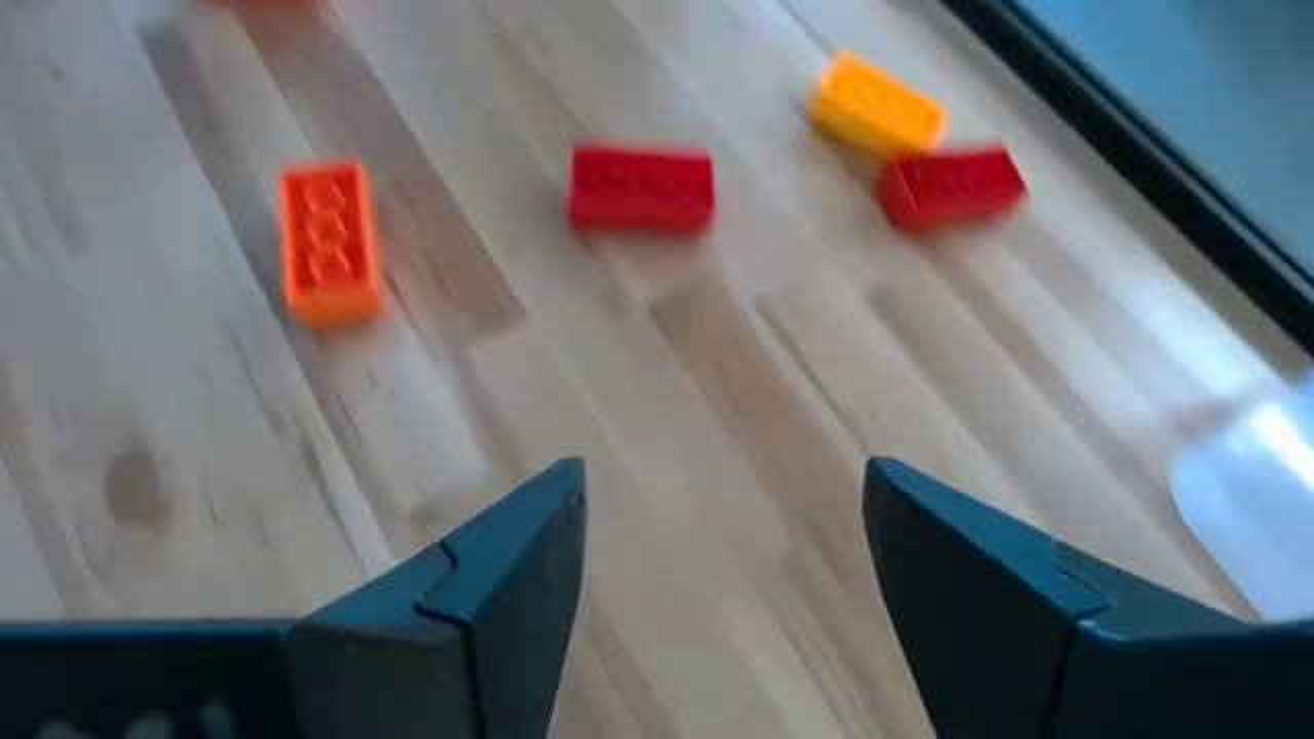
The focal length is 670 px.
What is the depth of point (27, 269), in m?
0.263
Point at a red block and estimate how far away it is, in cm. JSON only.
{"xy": [641, 187], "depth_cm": 29.2}
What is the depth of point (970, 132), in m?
0.368
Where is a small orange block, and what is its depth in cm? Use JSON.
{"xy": [331, 249], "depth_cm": 26.0}
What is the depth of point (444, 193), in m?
0.304
